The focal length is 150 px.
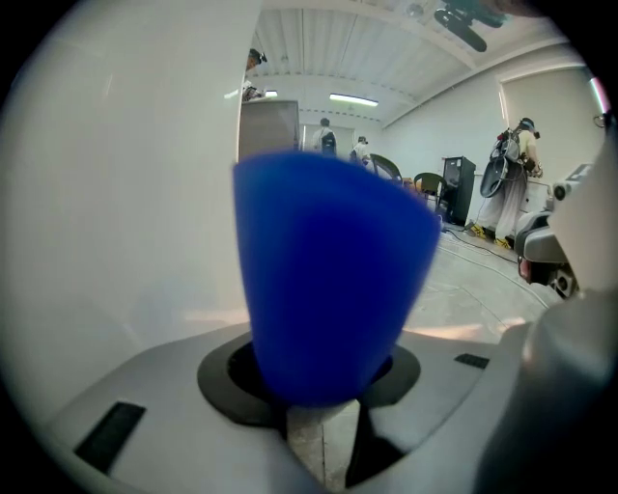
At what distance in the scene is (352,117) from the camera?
155.37 inches

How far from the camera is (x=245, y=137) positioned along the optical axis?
71.5cm

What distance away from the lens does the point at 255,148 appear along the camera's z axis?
29.32 inches

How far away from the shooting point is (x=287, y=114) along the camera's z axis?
68.3 cm

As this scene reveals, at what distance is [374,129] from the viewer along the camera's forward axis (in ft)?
13.404
